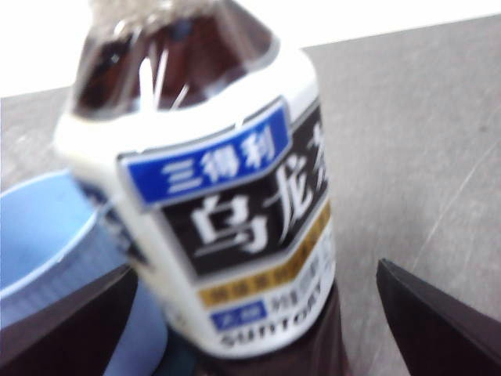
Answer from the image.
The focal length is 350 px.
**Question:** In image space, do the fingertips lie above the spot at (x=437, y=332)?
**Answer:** Yes.

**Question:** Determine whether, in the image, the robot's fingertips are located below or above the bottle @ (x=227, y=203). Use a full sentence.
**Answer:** The robot's fingertips appear below the bottle @ (x=227, y=203) in the image.

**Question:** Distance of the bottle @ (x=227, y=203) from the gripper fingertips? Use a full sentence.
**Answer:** From the fingertips, the distance to the bottle @ (x=227, y=203) comes to 6 centimeters.

